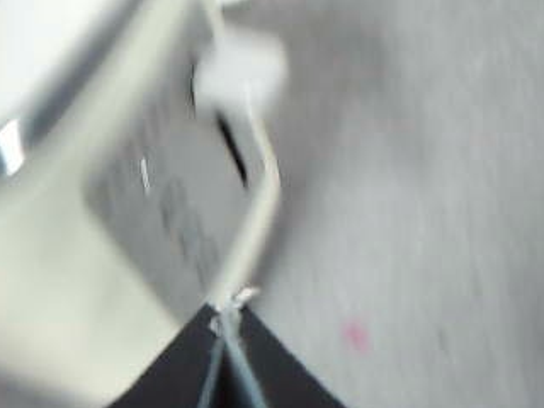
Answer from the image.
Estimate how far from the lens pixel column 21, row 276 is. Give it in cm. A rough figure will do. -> 23 centimetres.
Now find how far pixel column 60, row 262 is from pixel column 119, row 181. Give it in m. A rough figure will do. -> 0.03 metres.
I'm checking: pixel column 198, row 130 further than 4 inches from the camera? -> Yes.
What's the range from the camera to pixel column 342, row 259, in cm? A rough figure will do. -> 36 centimetres.
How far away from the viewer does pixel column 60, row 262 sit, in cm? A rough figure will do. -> 23 centimetres.
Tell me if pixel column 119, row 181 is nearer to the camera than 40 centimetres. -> Yes.
